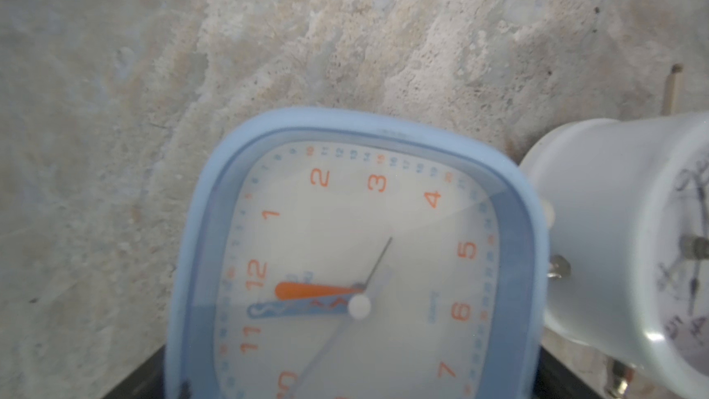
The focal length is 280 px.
Lining the jaws up with the white round alarm clock at (x=633, y=258) requires a translation of 7.1 cm right and 3.6 cm up.
The white round alarm clock at (x=633, y=258) appears at a camera distance of 7.1 cm.
